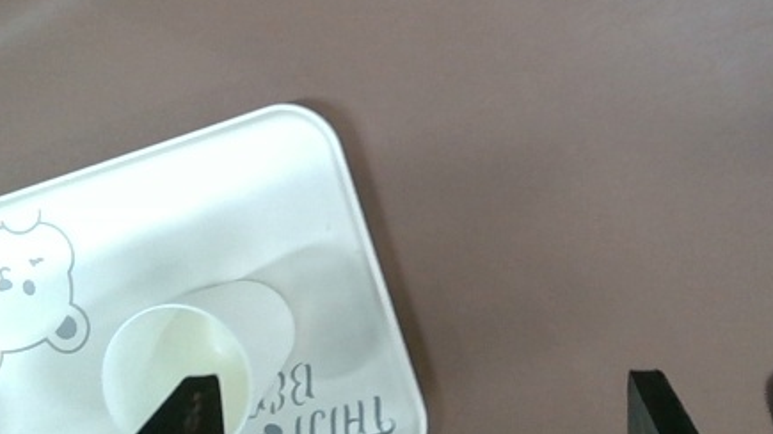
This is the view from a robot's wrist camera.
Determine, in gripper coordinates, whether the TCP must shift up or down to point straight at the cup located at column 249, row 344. Down.
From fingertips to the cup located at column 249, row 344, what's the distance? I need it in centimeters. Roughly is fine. 20cm.
